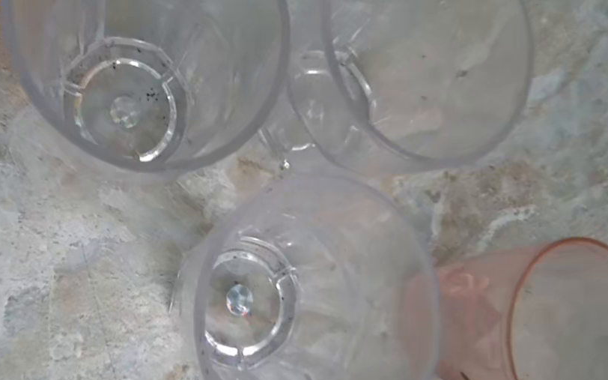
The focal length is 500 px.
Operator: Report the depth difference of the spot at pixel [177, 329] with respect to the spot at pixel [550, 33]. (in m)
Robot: -0.124 m
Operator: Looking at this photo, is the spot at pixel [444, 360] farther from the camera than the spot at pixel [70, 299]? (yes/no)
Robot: Yes
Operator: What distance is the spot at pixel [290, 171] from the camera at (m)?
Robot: 0.262 m
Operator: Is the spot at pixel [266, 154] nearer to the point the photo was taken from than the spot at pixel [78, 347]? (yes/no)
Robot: No
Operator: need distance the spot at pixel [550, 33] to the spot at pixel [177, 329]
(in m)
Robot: 0.279 m
